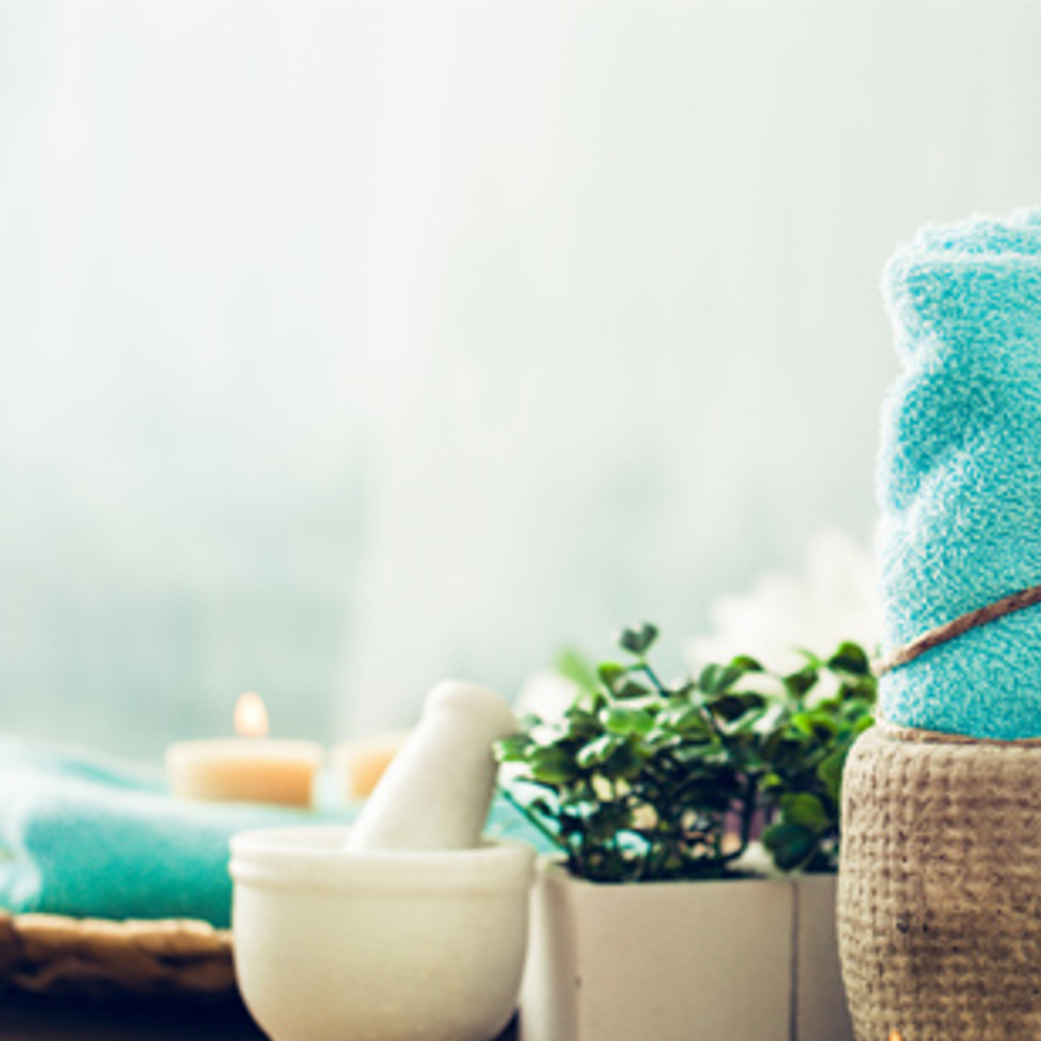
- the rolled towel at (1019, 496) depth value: 69cm
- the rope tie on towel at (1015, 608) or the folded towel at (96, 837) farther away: the folded towel
